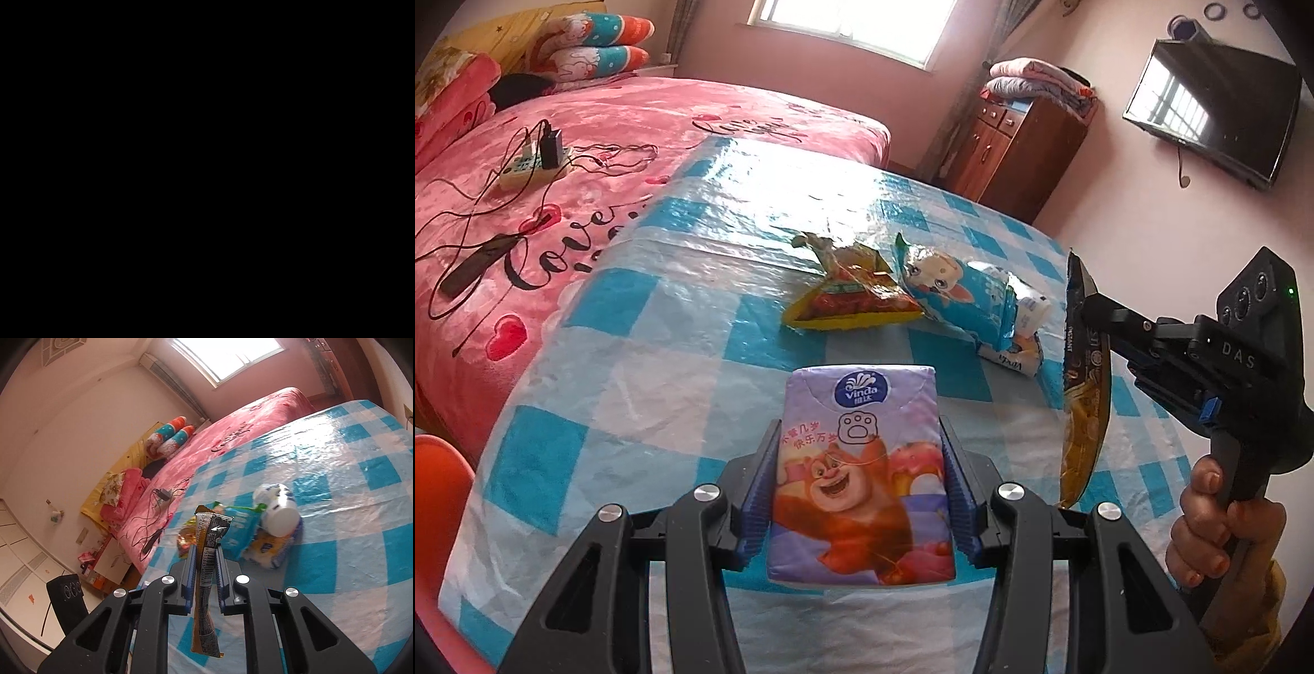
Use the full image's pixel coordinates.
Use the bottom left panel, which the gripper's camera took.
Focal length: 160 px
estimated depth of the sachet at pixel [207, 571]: 11.2 cm.
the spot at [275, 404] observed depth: 79.8 cm.
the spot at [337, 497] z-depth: 14.8 cm.
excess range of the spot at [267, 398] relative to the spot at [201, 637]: 101.2 cm.
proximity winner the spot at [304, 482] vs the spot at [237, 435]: The spot at [304, 482].
